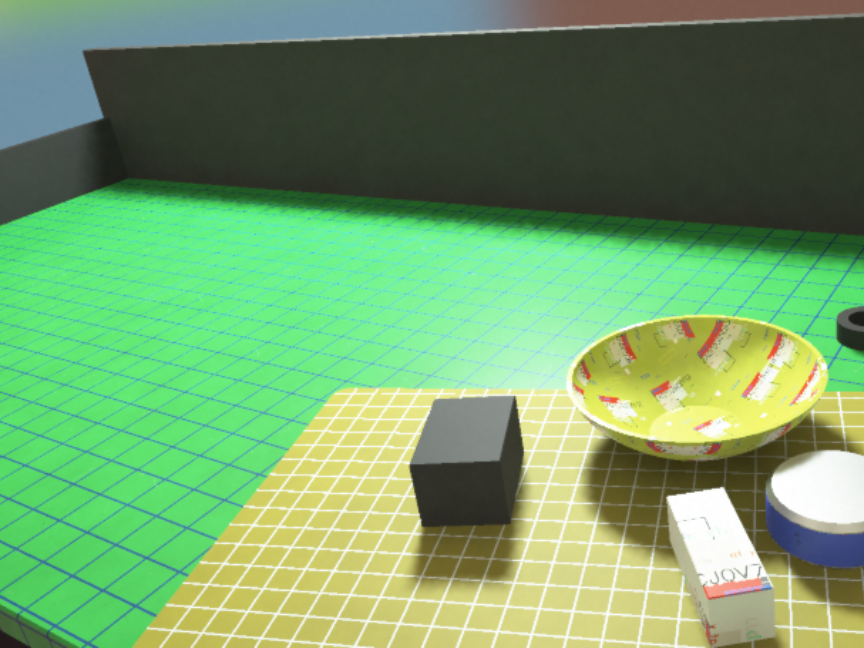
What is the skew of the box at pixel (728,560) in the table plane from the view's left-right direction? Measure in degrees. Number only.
90
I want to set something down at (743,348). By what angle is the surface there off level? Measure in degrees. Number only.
47
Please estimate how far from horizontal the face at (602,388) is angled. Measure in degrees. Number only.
43
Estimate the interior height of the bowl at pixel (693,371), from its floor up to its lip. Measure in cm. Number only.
5
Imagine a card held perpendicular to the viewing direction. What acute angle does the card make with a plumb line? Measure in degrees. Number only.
24
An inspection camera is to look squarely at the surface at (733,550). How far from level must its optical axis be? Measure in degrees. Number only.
90
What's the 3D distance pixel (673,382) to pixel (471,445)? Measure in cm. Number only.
20
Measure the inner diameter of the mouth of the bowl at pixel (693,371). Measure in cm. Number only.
19
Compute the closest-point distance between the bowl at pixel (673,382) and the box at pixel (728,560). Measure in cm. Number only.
3
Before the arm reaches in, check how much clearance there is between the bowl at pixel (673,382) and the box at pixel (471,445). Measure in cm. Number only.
4
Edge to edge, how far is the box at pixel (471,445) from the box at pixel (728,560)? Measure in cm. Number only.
11
